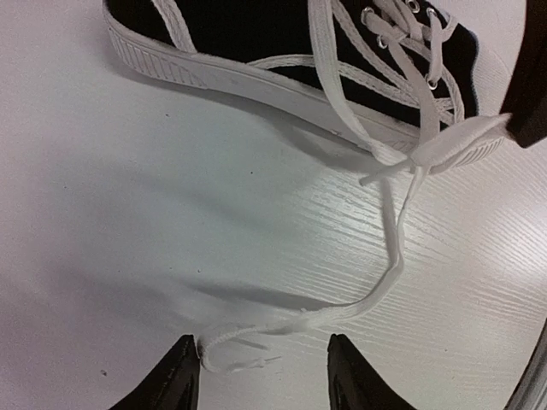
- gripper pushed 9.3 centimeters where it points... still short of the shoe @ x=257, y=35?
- no
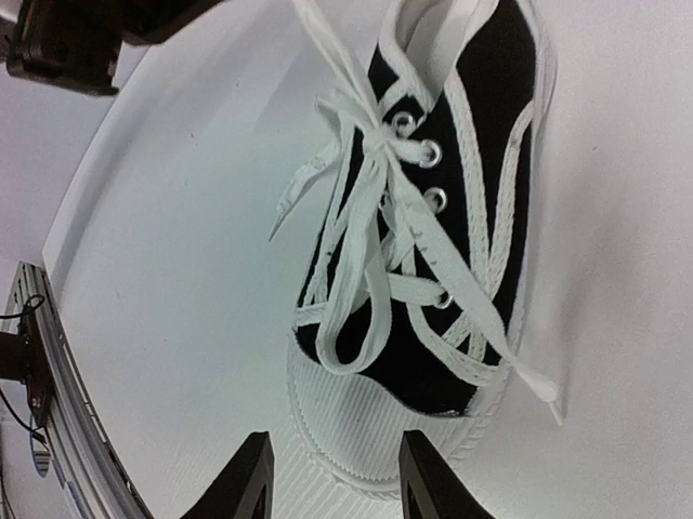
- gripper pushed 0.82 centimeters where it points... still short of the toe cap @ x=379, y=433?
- yes
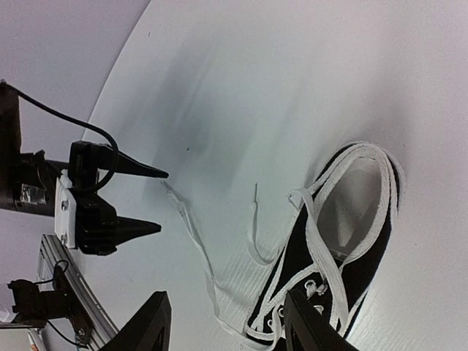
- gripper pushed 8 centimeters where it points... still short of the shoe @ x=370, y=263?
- no
